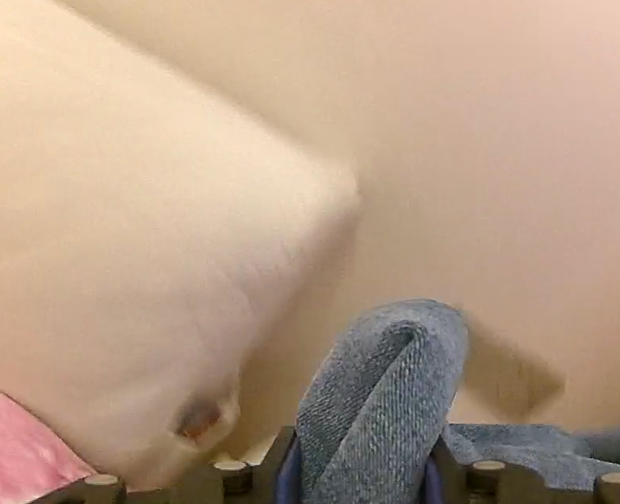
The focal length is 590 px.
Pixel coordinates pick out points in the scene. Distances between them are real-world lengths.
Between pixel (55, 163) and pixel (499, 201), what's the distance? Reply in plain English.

That's roughly 38.9 centimeters.

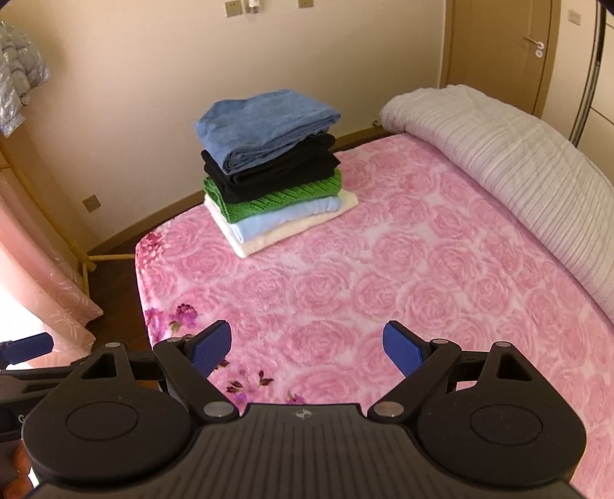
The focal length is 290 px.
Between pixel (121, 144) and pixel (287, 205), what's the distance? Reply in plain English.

That's roughly 111.8 centimeters.

